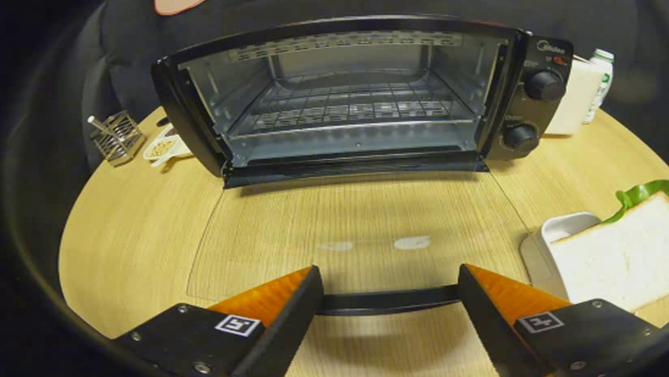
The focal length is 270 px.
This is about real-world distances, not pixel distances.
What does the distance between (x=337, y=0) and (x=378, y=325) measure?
2.552 ft

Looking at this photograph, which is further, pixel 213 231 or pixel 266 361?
pixel 213 231

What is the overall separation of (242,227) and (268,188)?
0.059 metres

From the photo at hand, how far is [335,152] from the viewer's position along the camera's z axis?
274 millimetres

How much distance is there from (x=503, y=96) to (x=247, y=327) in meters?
0.262

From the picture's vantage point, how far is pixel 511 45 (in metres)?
0.149

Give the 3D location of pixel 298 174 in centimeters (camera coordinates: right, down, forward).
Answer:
(-3.7, -1.6, 26.9)

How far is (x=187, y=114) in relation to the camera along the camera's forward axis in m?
0.214

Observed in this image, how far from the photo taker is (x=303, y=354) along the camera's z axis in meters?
0.163

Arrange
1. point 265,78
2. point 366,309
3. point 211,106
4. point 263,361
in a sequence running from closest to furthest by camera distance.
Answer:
point 263,361 → point 366,309 → point 211,106 → point 265,78

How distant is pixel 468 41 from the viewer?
0.530ft

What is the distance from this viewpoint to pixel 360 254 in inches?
8.80

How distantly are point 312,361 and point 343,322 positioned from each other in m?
0.045

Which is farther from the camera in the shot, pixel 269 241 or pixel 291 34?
pixel 269 241

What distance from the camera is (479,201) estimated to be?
242 mm

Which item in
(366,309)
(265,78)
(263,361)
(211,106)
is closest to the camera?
(263,361)

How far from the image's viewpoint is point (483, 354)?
0.445 ft

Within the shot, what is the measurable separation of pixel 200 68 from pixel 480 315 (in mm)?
295

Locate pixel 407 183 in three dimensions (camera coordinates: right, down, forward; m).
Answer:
(0.077, -0.006, 0.272)

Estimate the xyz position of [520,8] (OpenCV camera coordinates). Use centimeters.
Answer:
(49.4, -60.8, 44.5)

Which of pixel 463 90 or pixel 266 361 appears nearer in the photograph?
pixel 266 361

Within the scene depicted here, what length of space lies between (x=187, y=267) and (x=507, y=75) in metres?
0.368

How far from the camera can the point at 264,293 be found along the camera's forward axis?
0.122 m
